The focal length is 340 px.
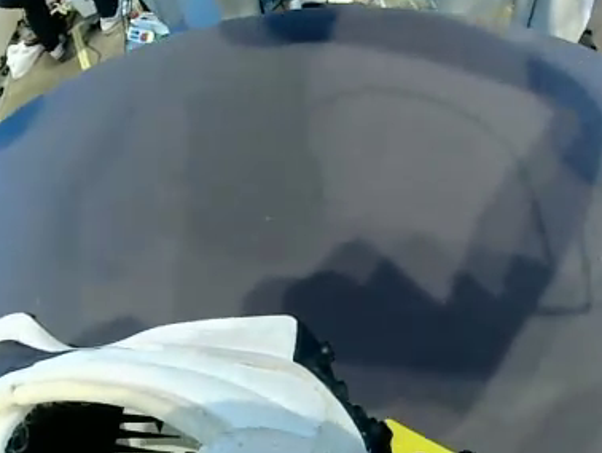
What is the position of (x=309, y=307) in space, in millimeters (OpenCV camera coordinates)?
(7, 66, 274)

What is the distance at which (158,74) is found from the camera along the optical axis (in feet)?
1.166

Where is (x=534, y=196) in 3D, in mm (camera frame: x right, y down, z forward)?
(239, -42, 292)

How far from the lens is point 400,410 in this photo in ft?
0.803

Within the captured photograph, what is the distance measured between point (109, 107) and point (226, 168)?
0.650ft

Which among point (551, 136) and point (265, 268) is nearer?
point (265, 268)

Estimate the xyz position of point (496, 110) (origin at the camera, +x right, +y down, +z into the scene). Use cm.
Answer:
(21.0, -14.2, 32.1)

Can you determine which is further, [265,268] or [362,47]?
[362,47]

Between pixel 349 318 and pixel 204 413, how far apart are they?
213 mm

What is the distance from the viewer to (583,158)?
0.304m

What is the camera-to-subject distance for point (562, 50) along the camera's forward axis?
0.358 metres

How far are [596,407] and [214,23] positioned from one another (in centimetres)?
65.5

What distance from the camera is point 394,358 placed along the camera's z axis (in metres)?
0.258

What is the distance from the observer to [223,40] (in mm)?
362

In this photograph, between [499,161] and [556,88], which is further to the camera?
[556,88]

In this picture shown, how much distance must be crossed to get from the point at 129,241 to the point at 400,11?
0.414 meters

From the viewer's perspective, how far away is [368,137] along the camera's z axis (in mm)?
314

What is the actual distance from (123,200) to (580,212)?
0.492m

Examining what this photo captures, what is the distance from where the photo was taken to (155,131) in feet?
1.086

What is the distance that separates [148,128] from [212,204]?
0.129m

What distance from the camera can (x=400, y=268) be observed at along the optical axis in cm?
27.8
